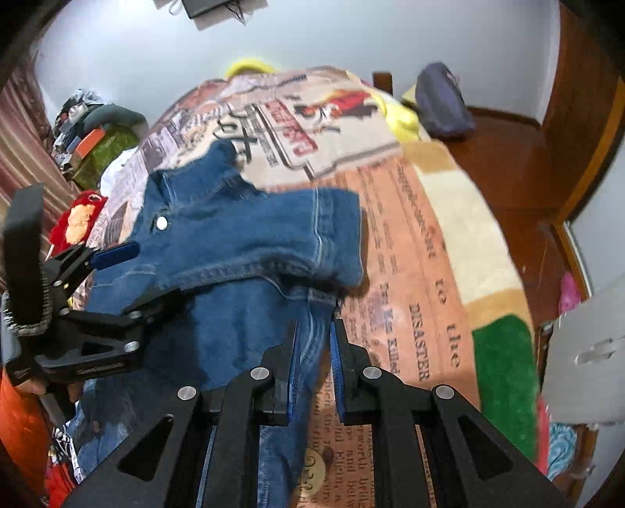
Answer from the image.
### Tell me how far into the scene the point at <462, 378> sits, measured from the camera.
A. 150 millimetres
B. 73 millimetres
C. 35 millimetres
A. 150 millimetres

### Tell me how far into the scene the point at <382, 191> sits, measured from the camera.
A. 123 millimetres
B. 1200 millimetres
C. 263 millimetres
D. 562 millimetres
C. 263 millimetres

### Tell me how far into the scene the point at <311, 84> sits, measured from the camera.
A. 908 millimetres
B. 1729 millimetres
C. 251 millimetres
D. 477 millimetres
D. 477 millimetres

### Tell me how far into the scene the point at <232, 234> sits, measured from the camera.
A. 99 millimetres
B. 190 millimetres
B. 190 millimetres

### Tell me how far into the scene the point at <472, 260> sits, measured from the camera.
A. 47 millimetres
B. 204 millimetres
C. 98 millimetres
B. 204 millimetres

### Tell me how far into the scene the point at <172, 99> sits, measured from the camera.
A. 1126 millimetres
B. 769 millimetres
A. 1126 millimetres

